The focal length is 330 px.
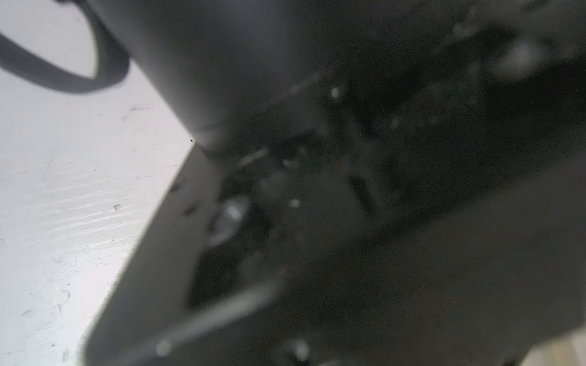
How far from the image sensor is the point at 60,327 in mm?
170

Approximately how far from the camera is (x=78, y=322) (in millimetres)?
172

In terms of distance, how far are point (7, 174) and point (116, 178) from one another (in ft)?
0.206

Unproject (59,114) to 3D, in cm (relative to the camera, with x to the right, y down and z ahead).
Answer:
(-14.5, -3.9, 20.5)

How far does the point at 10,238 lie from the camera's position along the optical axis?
182mm

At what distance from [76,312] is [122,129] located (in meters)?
0.101

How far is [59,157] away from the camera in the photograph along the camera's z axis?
197 mm

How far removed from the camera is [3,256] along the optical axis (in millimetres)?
179

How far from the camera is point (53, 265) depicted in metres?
0.179

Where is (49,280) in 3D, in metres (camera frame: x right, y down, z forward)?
(-0.135, 0.051, 0.177)

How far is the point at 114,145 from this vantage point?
20.0 centimetres

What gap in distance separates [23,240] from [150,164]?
79 millimetres

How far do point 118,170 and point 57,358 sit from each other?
0.100 metres

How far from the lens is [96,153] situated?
7.80 inches

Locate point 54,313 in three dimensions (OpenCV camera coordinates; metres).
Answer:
(-0.129, 0.066, 0.172)

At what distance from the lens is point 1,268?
6.96 inches
